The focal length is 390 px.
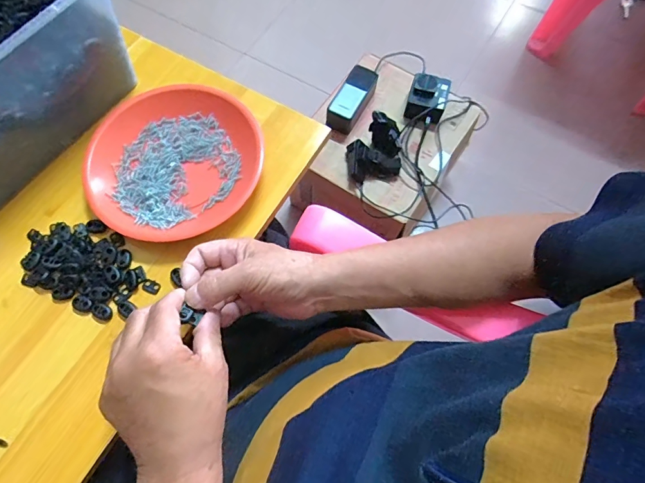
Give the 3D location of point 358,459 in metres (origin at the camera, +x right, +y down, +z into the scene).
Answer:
(0.023, 0.142, 0.256)

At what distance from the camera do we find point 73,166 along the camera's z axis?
1.504 ft

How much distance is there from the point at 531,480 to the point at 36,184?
0.54 metres

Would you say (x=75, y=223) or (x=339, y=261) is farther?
(x=75, y=223)

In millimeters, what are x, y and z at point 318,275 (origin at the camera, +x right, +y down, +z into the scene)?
(-4, 30, 337)

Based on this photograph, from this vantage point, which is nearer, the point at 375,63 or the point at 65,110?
the point at 65,110

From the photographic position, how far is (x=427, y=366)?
0.28m

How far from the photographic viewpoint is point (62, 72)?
1.308 feet

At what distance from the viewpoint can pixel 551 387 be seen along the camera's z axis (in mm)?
205

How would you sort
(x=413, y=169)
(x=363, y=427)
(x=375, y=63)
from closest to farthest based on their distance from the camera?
(x=363, y=427), (x=413, y=169), (x=375, y=63)

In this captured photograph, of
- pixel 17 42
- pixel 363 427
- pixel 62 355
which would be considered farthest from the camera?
pixel 62 355

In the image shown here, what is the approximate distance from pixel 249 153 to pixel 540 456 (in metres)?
0.37

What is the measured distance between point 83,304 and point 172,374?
18.3 cm

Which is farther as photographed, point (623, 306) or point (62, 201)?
point (62, 201)

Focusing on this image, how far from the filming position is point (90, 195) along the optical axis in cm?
40.5

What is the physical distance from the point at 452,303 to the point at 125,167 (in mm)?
381

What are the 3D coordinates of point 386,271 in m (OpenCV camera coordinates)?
(0.056, 0.026, 0.352)

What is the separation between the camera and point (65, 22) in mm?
381

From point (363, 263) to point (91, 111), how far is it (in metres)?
0.37

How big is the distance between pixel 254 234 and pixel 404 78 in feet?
1.85

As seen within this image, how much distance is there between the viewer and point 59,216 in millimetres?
419

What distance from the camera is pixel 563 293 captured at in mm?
353

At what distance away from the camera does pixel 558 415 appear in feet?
0.62
